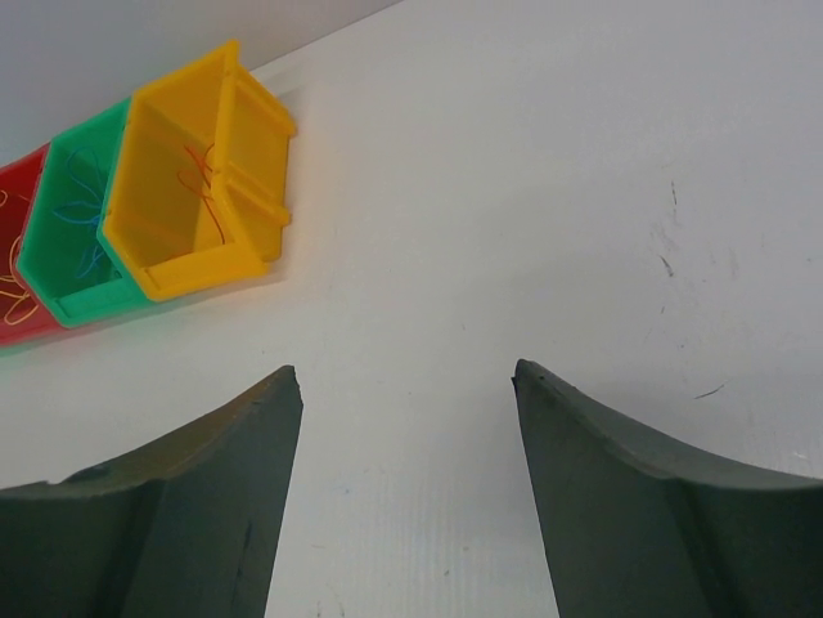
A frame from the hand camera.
the yellow bin at pixel [196, 219] distance from fingertips	374 millimeters
